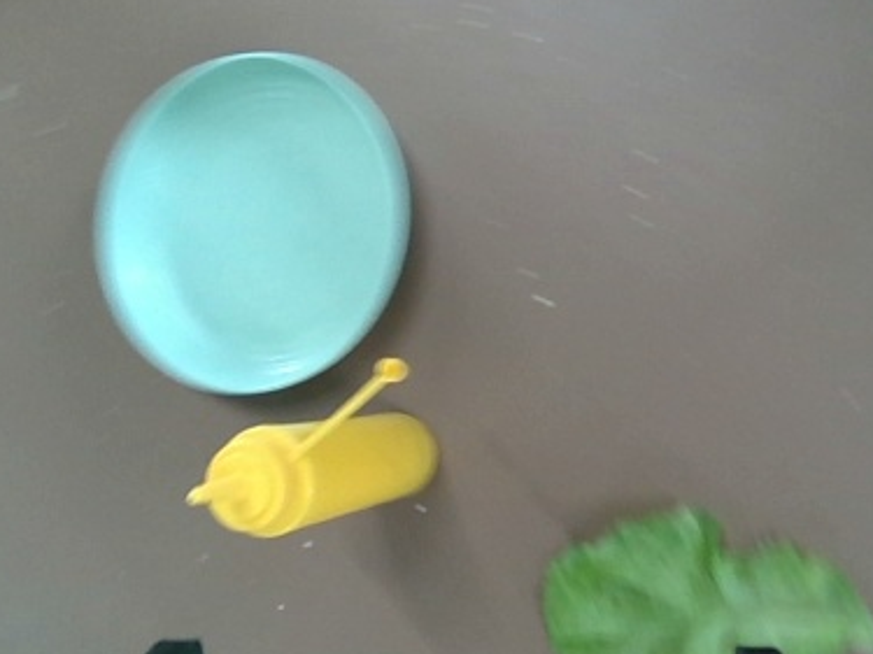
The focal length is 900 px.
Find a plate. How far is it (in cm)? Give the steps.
Location: (254, 201)
Endpoints: (252, 54), (252, 392)
Span in the image = 392 − 54 = 338 px
True span ≈ 19.7 cm
Distance from the camera = focal length × true span / span in the image = 900 × 19.7 / 338 = 52.5 cm
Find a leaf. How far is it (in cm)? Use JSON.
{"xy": [653, 603], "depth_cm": 46.5}
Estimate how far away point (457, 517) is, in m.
0.507
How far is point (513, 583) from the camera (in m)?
0.496
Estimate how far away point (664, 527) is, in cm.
46.5
